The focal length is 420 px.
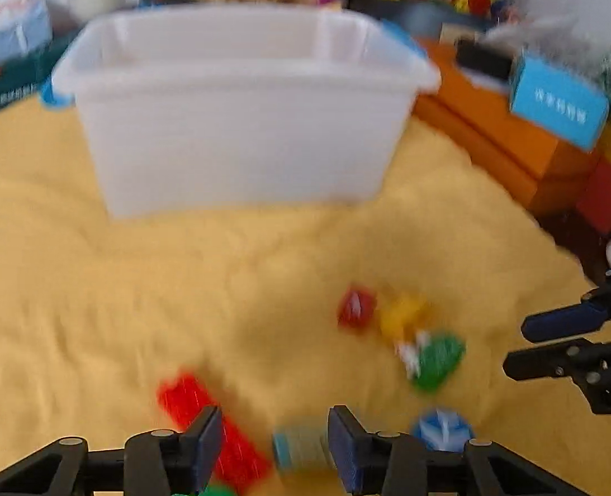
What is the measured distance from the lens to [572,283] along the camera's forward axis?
325 millimetres

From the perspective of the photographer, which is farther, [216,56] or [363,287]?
[216,56]

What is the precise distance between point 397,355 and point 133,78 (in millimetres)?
241

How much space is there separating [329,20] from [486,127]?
0.21 m

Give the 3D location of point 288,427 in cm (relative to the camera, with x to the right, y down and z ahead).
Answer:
(-0.9, 9.9, 21.5)

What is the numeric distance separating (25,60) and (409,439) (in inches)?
24.95

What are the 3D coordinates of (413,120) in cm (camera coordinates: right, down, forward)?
(13.6, -16.4, 49.8)

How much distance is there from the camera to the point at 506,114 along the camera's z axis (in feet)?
1.32

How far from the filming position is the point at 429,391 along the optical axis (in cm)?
23.8

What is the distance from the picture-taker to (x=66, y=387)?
0.21 meters

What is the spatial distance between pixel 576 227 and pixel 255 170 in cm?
38.8

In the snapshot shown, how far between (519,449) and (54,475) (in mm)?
252

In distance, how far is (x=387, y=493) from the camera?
0.07 meters

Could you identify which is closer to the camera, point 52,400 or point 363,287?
point 52,400

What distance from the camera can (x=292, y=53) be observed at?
40.6cm

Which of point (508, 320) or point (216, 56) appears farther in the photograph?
point (216, 56)

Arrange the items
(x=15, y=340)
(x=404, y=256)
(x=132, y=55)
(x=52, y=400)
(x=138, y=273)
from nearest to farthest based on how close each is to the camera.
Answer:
(x=52, y=400)
(x=15, y=340)
(x=138, y=273)
(x=404, y=256)
(x=132, y=55)

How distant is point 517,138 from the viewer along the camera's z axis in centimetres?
40.0

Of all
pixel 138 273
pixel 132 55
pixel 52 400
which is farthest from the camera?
pixel 132 55

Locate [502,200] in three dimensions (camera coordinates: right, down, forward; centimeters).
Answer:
(20.4, -5.5, 39.7)

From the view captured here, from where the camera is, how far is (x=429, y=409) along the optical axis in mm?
231

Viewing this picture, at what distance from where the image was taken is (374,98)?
289mm

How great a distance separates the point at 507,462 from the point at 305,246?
0.25 m
